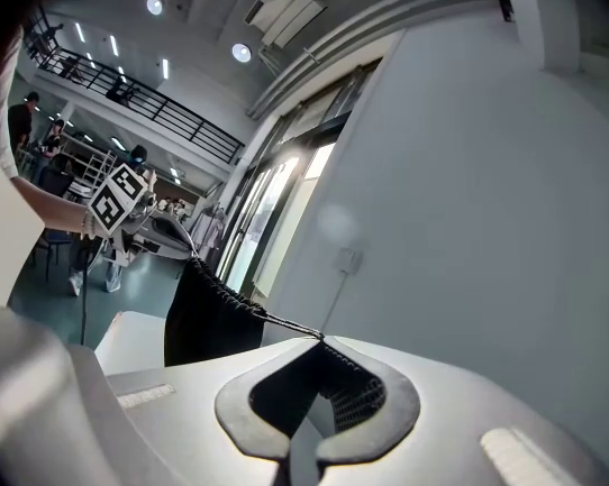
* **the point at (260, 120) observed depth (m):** 4.88
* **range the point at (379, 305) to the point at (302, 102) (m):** 4.89
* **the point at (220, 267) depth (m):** 2.89
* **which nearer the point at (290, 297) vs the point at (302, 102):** point at (290, 297)
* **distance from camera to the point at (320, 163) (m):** 1.76
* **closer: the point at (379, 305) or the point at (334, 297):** point at (379, 305)
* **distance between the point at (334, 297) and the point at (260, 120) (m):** 6.22
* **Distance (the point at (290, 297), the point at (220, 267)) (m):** 2.59
